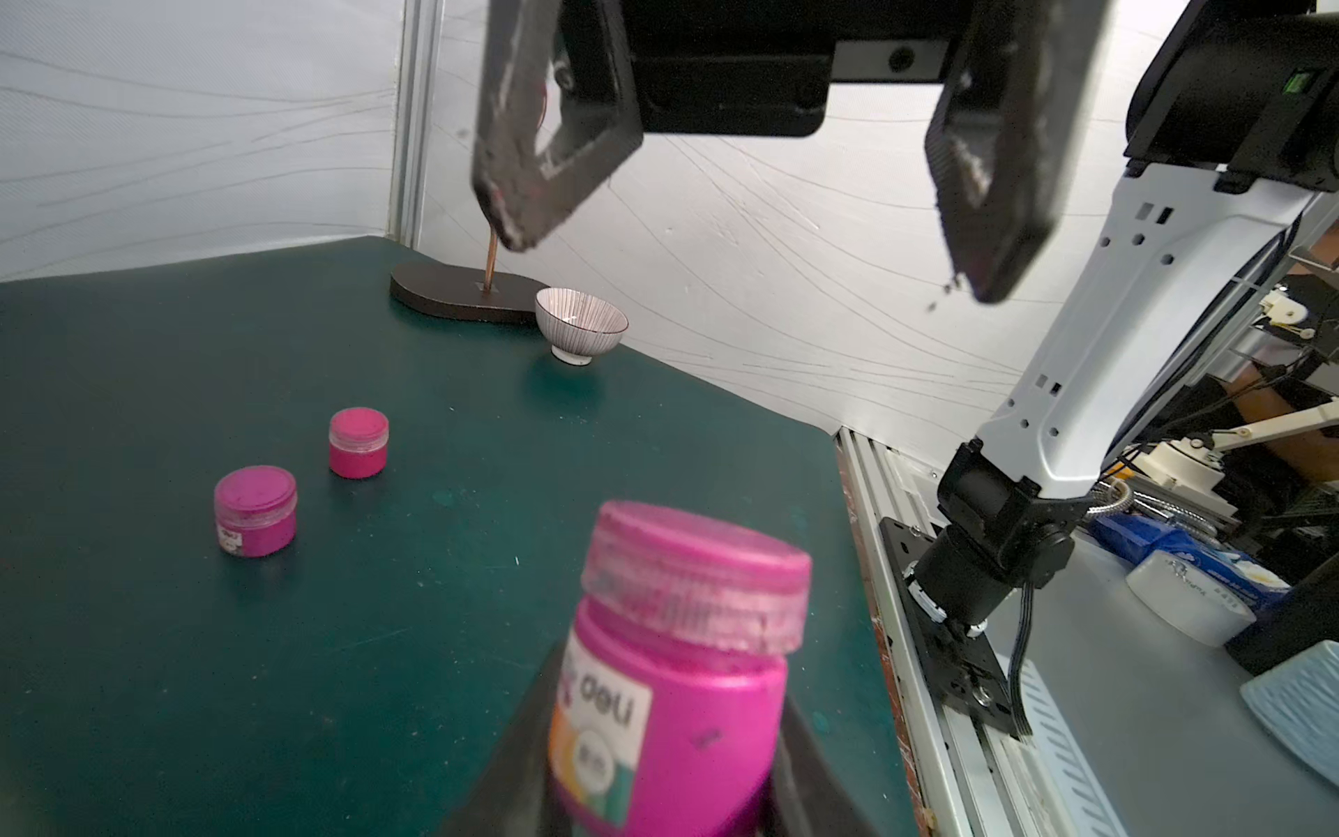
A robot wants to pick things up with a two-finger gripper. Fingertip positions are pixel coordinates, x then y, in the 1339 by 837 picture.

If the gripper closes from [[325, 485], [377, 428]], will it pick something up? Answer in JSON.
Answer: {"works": true}

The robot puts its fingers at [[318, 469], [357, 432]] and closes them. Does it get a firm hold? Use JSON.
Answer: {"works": true}

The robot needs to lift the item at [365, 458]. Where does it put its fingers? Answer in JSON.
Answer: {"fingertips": [[309, 455], [402, 455]]}

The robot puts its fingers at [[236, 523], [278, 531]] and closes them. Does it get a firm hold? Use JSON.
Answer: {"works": false, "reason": "too_narrow"}

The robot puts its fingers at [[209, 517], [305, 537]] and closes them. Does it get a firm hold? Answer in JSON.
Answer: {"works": true}

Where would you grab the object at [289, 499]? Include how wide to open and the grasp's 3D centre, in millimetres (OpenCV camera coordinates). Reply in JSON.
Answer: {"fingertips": [[188, 537], [319, 515]], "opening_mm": 55, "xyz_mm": [-220, 62, 256]}

